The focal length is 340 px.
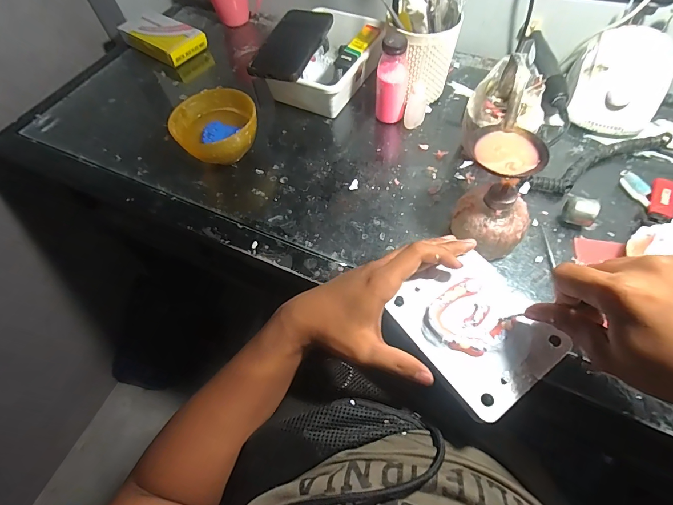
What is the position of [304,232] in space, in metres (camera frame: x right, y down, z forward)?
(-0.039, -0.025, 0.421)

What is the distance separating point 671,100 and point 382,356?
1.702ft

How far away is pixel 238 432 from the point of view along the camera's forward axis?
1.099 ft

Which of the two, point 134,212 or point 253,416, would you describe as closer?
point 253,416

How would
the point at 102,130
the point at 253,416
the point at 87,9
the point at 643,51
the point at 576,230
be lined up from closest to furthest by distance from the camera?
1. the point at 253,416
2. the point at 576,230
3. the point at 643,51
4. the point at 102,130
5. the point at 87,9

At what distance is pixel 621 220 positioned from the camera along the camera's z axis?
15.79 inches

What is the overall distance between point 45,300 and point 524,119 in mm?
1046

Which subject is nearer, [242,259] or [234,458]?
[234,458]

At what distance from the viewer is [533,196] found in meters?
0.426

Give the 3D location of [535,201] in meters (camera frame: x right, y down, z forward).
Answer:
(0.242, -0.062, 0.420)

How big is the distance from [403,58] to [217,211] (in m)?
0.311

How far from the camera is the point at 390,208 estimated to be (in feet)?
1.411

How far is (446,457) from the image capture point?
302mm

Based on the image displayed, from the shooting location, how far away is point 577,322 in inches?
10.09

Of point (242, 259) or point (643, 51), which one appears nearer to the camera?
point (643, 51)

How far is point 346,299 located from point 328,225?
13.4 centimetres

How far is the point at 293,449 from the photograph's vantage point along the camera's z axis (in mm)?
317

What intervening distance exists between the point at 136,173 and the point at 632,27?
70.0 centimetres

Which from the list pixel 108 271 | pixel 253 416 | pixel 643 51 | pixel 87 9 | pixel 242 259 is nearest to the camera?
pixel 253 416

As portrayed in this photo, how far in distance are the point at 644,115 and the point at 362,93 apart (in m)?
0.382

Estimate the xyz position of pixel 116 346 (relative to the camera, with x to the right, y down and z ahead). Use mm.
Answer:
(-638, 273, 1003)

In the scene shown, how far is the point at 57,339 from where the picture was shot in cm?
88.7

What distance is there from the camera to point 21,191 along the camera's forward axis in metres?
0.632
